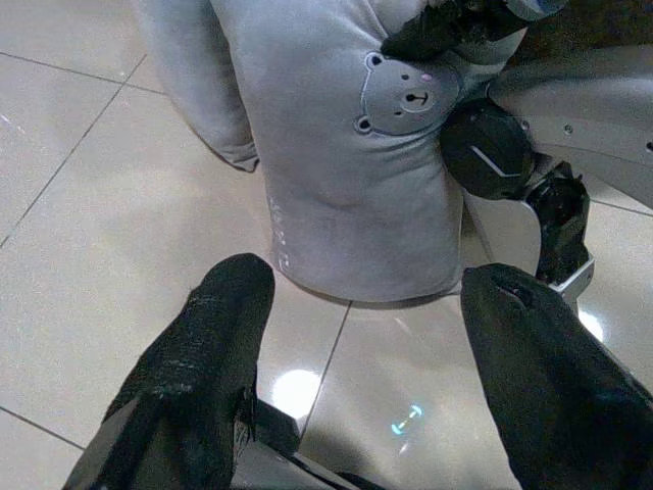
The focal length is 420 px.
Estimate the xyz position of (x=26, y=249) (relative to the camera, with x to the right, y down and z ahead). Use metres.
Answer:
(-0.507, 0.009, 0.683)

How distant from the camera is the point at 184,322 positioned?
0.069 metres

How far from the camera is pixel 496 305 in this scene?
0.083 metres

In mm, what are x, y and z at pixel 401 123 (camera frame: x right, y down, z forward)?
(58, -100, 343)

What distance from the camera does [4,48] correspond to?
876mm

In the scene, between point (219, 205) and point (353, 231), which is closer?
point (353, 231)

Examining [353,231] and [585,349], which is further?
[353,231]

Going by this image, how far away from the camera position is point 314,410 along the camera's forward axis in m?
0.571

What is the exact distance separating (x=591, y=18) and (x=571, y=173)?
141 mm

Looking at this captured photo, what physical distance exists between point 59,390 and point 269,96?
1.728 ft

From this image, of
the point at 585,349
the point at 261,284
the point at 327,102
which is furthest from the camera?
the point at 327,102

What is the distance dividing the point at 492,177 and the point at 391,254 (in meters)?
0.177

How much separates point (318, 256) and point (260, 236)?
0.563 feet

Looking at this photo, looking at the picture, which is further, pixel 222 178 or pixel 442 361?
pixel 222 178

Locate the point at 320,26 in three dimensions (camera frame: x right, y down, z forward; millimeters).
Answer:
(-8, -164, 311)

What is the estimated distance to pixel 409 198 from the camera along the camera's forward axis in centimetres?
41.1

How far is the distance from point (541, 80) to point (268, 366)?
484 millimetres

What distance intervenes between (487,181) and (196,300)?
315mm

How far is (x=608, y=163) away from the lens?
0.856ft

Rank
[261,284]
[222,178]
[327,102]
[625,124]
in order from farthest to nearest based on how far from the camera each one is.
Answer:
[222,178] → [327,102] → [625,124] → [261,284]

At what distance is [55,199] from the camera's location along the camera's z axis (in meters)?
0.718

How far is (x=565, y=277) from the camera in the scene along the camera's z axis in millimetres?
408

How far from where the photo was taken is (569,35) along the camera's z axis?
1.254ft
